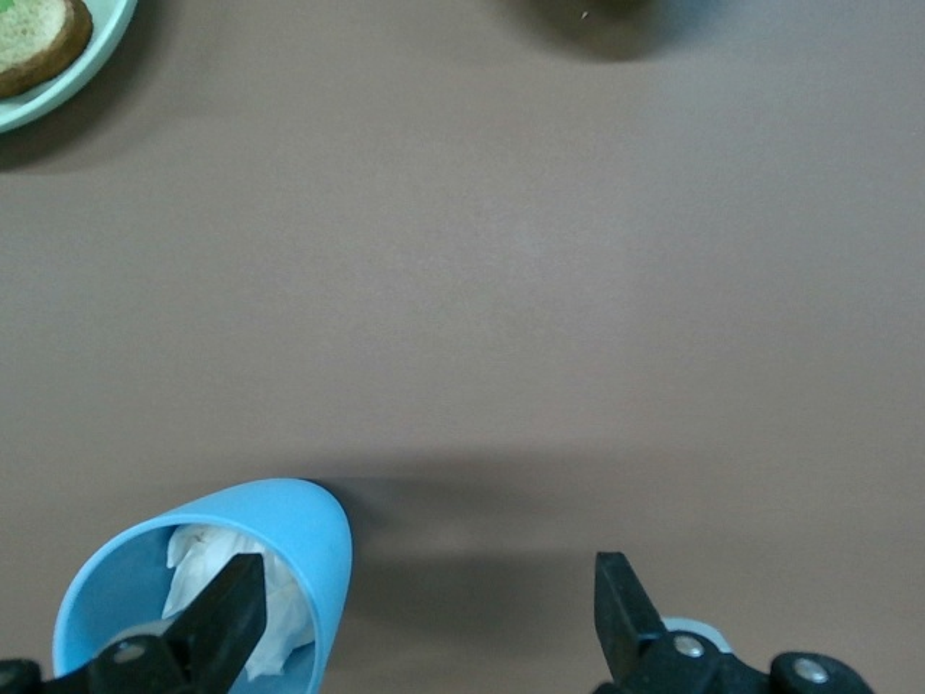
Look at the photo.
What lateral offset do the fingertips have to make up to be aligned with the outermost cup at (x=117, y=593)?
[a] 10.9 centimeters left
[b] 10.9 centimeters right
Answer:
[a] 10.9 centimeters left
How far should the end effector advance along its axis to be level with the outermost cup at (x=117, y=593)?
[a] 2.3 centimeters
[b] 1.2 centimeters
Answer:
[a] 2.3 centimeters
